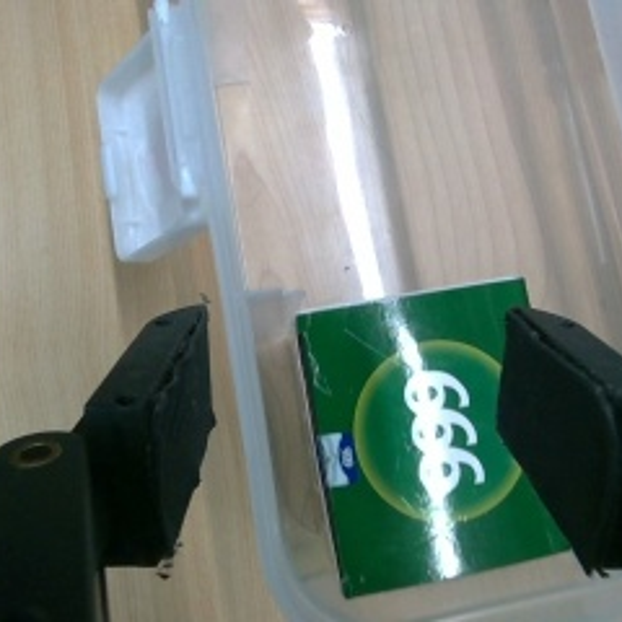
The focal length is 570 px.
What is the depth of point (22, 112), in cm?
25.4
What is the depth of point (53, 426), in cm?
23.5
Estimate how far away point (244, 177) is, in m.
0.258
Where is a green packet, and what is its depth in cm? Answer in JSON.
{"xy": [439, 517], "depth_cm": 16.5}
